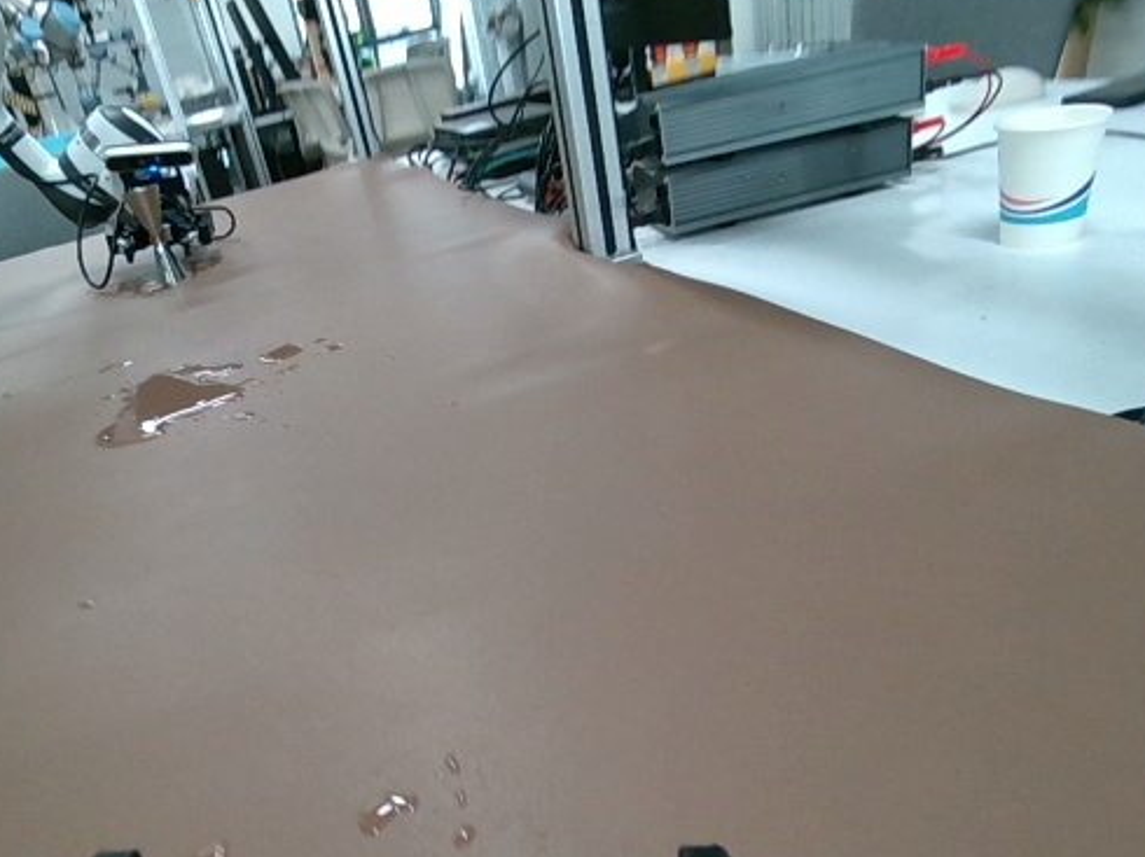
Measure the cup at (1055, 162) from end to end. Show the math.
Real size ≈ 9.6 cm
Edges: (1055, 106), (1055, 246)
Apparent size = 246 - 106 = 140 px
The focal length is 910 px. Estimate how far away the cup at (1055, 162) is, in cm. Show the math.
Depth = focal length × real size / apparent size = 910 × 9.6 / 140 = 62.4 cm
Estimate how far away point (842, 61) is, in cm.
81.1
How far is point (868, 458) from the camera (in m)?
0.43
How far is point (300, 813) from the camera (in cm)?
31.2
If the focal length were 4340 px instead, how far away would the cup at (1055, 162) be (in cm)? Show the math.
Depth = focal length × real size / apparent size = 4340 × 9.6 / 140 = 297.6 cm
